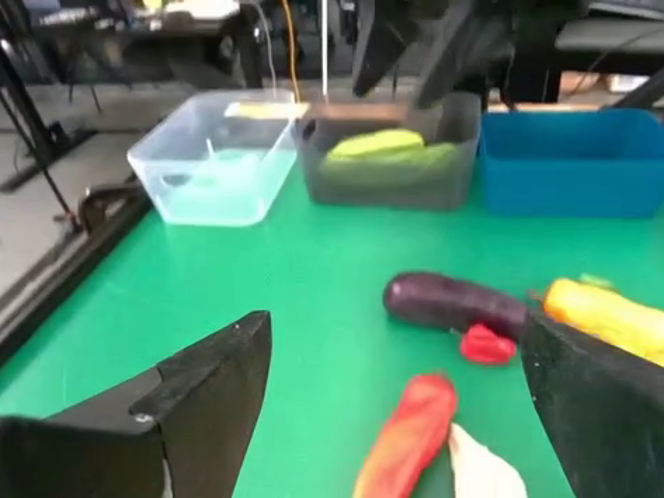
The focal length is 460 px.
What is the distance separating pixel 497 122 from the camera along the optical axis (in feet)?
1.692

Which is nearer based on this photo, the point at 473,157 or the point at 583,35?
the point at 473,157

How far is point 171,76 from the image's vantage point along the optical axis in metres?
2.501

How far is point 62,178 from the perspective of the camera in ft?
8.265

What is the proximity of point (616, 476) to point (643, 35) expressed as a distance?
865mm

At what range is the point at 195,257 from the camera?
1.538 feet

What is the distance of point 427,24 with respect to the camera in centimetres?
31.6

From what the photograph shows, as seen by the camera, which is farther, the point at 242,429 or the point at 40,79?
the point at 40,79

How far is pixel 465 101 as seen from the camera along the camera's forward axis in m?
0.531

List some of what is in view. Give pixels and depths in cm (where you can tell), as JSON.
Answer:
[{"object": "garlic bulb", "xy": [486, 469], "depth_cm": 23.8}, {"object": "dark grey basket", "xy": [392, 176], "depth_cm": 47.8}, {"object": "clear basket", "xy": [215, 174]}, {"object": "chili", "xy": [410, 428], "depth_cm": 26.1}]

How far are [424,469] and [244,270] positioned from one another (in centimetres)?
24.9

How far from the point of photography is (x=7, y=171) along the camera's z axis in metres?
2.678

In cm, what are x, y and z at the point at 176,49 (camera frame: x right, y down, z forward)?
(-78.1, -100.3, 233.3)

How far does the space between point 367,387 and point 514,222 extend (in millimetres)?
247

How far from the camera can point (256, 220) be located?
19.82 inches

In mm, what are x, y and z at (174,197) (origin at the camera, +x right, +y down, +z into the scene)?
(-167, -55, 495)

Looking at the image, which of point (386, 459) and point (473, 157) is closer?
point (386, 459)

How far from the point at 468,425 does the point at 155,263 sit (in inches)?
13.18
